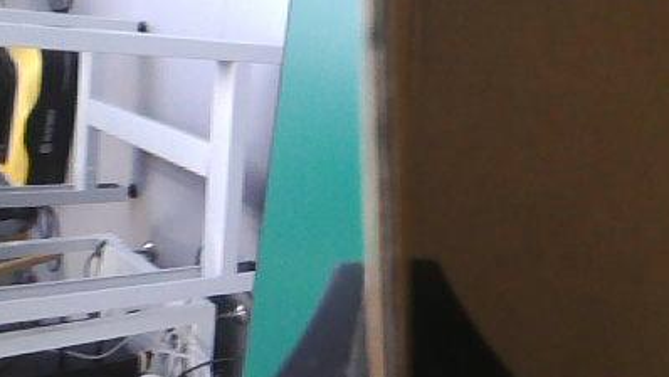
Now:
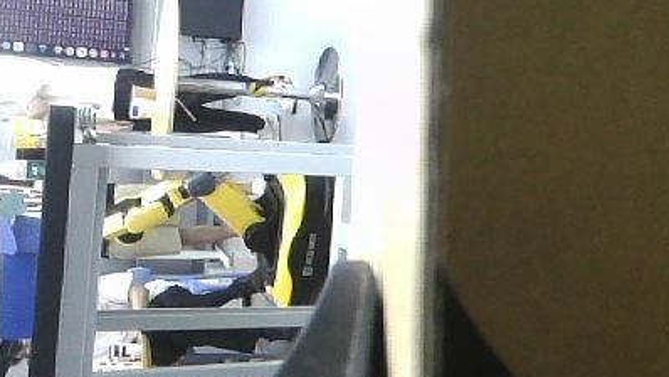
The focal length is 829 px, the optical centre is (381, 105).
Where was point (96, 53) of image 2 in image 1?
out of view
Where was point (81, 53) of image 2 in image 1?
out of view
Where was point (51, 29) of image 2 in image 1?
out of view
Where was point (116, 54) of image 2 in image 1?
out of view
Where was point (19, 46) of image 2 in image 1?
out of view
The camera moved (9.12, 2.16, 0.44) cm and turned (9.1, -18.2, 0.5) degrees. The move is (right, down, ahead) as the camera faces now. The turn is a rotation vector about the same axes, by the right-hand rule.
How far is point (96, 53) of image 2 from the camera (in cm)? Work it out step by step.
Same point in image 1: out of view, so can't triangulate
Depth by eye ≈ 548.8 cm
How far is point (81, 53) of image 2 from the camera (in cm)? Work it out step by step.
Same point in image 1: out of view, so can't triangulate
Depth by eye ≈ 545.1 cm
